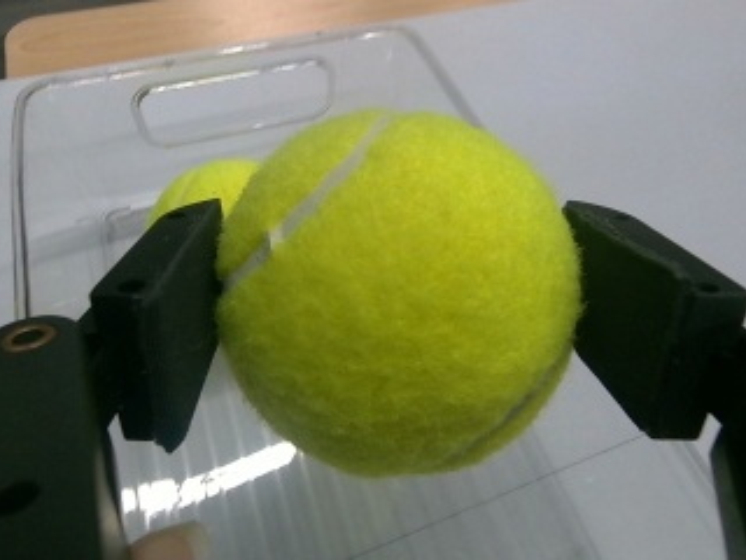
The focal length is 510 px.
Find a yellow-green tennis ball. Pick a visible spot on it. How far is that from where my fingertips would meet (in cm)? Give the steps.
Where the fingertips would meet: pixel (381, 258), depth: about 10.8 cm
Yellow-green tennis ball: pixel (397, 260), depth: about 7.9 cm
Forward = object depth - fingertip depth = 7.9 - 10.8 = -2.9 cm
Right of the fingertips: about 0.1 cm
Down from the fingertips: about 0.2 cm
Total distance = sqrt(forward^2 + right^2 + down^2) = sqrt((-2.9)^2 + 0.1^2 + 0.2^2) = 2.9 cm
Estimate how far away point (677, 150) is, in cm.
30.0
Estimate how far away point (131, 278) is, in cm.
7.9
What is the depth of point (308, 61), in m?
0.220
